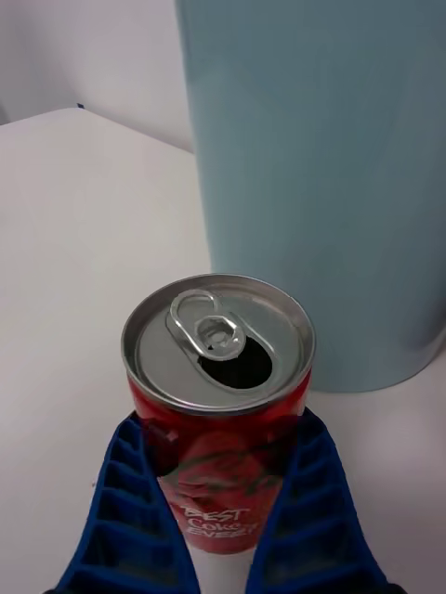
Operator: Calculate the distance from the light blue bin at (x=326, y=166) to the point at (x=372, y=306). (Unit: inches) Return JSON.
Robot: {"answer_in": 2.7}
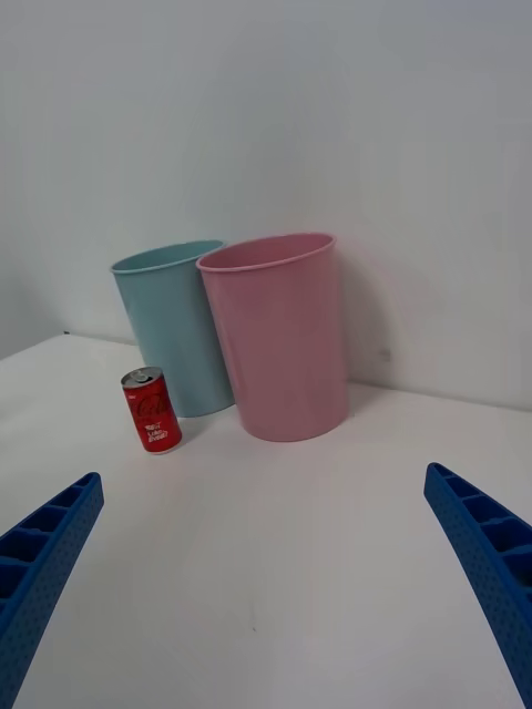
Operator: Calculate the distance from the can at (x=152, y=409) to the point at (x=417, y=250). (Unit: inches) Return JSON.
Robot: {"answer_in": 14.5}
